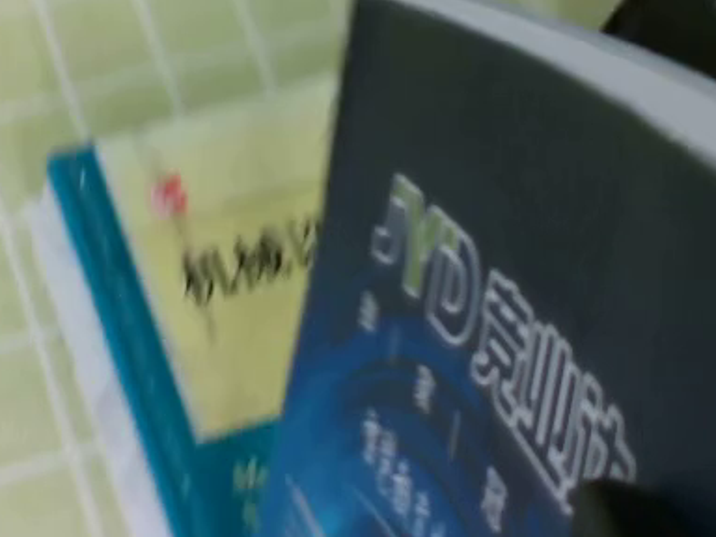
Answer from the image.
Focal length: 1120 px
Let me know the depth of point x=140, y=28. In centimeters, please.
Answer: It's about 47.5 centimeters away.
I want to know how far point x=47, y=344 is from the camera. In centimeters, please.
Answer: About 42.3 centimeters.
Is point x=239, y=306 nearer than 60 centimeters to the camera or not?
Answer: Yes
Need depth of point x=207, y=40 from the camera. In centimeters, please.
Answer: Roughly 47.7 centimeters from the viewpoint.
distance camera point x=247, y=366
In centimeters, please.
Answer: 37.3 centimeters or so.
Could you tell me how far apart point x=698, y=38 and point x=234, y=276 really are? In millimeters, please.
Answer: The distance is about 171 millimeters.
